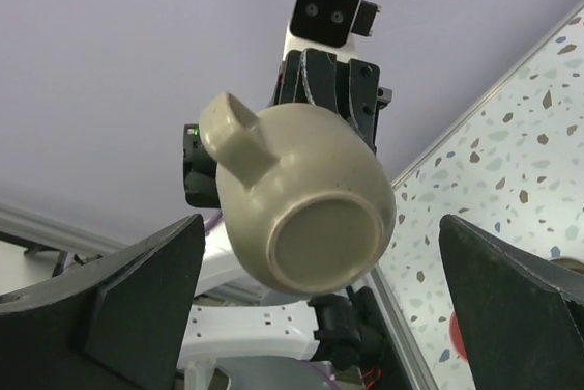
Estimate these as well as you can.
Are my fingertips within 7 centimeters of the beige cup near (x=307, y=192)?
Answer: yes
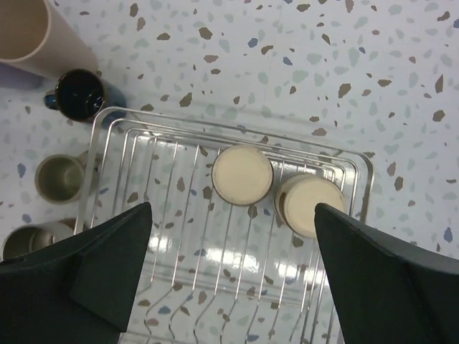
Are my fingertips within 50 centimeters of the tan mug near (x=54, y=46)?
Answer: yes
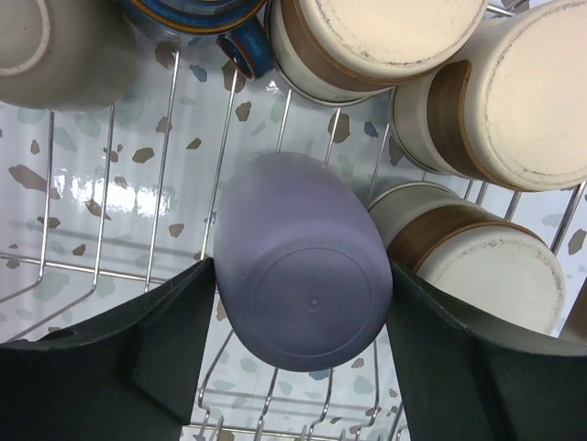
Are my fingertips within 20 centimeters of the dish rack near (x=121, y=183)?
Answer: yes
